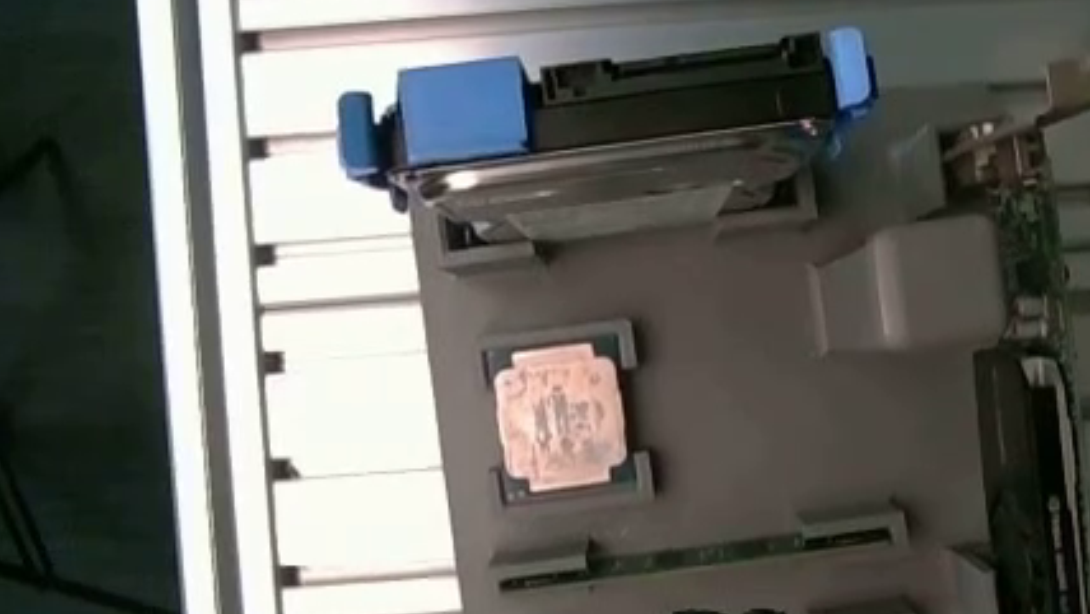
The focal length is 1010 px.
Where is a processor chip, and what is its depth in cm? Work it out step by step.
Pixel: (561, 421)
Endpoints: (550, 346), (570, 488)
Apparent span = √((570 − 550)² + (488 − 346)²) = 143 px
Physical span ≈ 5.0 cm
Distance from the camera = focal length × physical span / apparent span = 1010 × 5.0 / 143 = 35.3 cm
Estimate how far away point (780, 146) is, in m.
0.232
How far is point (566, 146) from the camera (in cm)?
21.8
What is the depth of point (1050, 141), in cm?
37.5
